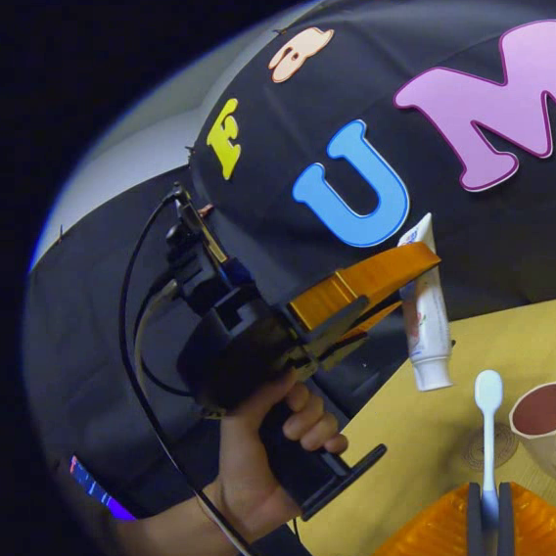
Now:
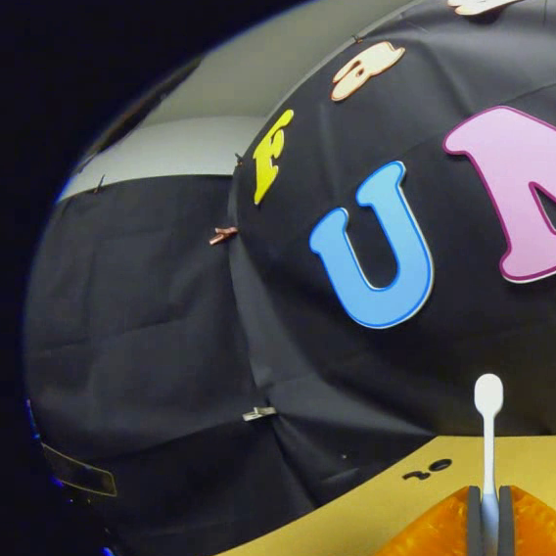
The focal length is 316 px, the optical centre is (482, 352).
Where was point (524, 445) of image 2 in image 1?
[507, 319]
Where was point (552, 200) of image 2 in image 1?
[491, 131]
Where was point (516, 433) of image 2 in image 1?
[499, 306]
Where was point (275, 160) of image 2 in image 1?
[234, 140]
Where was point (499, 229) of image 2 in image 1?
[454, 157]
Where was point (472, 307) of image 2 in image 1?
[446, 216]
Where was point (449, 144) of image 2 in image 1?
[399, 101]
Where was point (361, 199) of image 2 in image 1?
[332, 153]
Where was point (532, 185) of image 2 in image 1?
[473, 122]
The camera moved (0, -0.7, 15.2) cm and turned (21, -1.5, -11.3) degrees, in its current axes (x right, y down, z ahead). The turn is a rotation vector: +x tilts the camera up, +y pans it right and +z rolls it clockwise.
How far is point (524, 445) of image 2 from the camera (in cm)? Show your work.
In image 1: (507, 319)
Lens distortion: too large to triangulate
Estimated depth ≈ 56.3 cm
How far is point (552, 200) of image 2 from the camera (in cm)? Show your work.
In image 1: (491, 131)
Lens distortion: too large to triangulate
Estimated depth ≈ 35.0 cm
